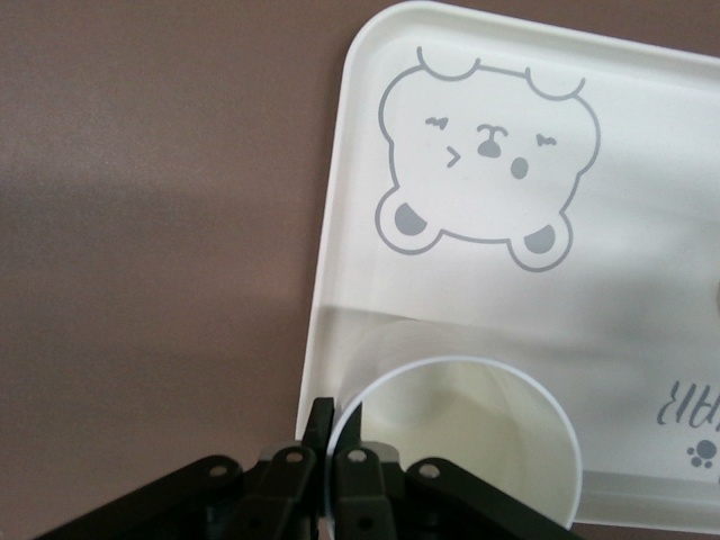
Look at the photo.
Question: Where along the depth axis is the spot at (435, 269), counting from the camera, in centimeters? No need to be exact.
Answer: 20 centimeters

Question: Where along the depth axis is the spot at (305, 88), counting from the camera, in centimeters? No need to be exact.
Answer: 19 centimeters

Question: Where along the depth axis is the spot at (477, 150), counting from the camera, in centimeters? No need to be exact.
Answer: 20 centimeters

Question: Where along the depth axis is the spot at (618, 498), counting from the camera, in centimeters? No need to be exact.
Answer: 22 centimeters

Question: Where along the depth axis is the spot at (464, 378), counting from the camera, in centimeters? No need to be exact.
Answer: 20 centimeters

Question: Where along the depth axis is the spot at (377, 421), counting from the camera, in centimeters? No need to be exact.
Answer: 20 centimeters

